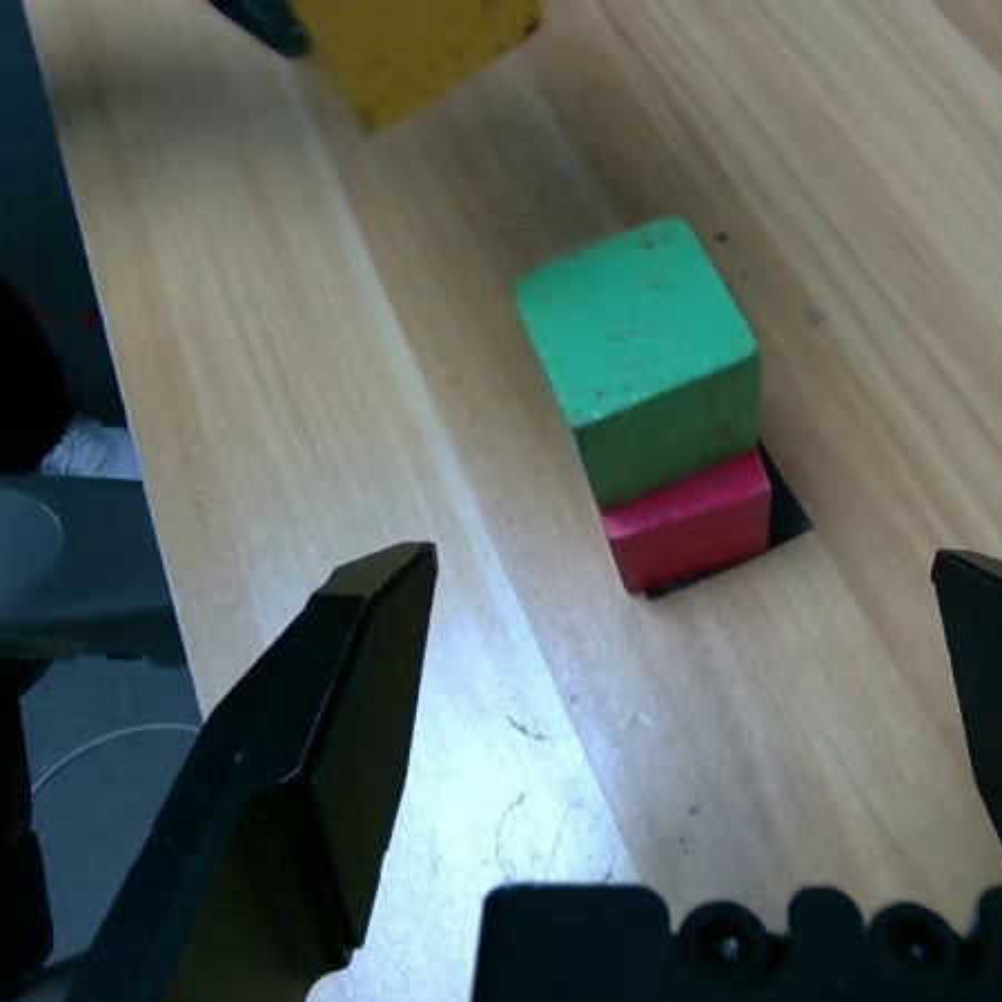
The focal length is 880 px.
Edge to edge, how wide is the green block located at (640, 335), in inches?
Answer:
Around 1.6 in
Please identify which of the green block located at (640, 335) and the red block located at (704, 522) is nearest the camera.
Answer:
The green block
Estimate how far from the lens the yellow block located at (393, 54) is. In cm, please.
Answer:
Around 14.1 cm
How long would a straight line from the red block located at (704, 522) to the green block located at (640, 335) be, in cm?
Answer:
Around 5.3 cm
